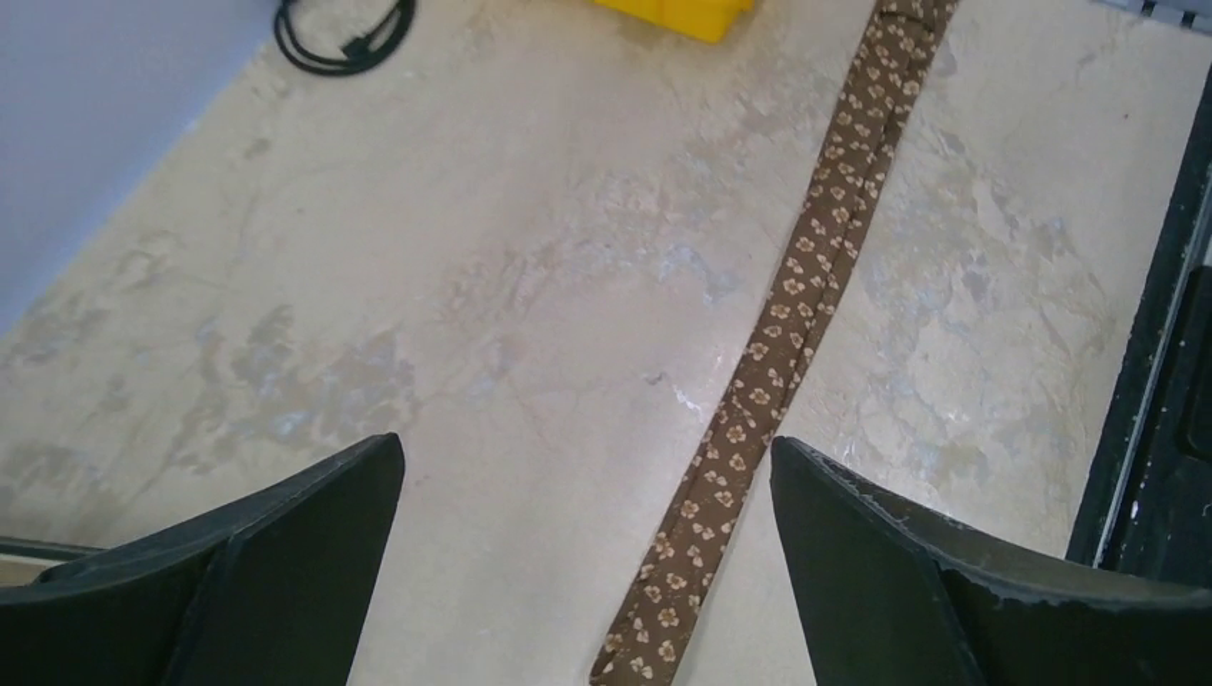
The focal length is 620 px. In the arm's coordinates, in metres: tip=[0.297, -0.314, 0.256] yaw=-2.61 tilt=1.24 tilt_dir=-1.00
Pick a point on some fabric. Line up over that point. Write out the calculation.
Fabric: at (666, 593)
Where the gripper would land: (640, 543)
Gap right in the image: about 0.015 m
Gap up in the image: about -0.028 m
Image right, in the arm's axes = (cos(yaw), sin(yaw)) = (cos(-2.61), sin(-2.61)) = (-0.862, -0.507)
Image up, in the arm's axes = (-sin(yaw), cos(yaw)) = (0.507, -0.862)
Move = gap right * image right + gap up * image up = 0.015 * (-0.862, -0.507) + (-0.028) * (0.507, -0.862) = (-0.027, 0.017) m
Target = tip + move = (0.297, -0.314) + (-0.027, 0.017) = (0.270, -0.297) m
Distance to move = sqrt((-0.027)^2 + 0.017^2) = 0.032 m
Lined up before moving (within 0.02 m)? 0.032 >= 0.02, so no
